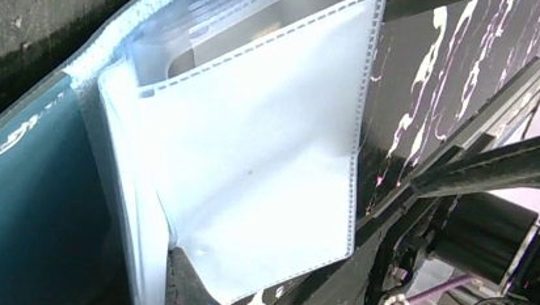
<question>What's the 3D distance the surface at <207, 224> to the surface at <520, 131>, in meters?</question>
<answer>0.61 meters.</answer>
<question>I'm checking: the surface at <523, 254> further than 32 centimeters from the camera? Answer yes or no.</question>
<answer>Yes.</answer>
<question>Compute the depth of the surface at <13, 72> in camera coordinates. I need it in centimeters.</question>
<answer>9 centimeters.</answer>
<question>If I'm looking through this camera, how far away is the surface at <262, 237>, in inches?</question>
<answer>6 inches.</answer>
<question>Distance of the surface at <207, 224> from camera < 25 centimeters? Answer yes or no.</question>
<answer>Yes.</answer>
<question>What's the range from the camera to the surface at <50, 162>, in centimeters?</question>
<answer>9 centimeters.</answer>
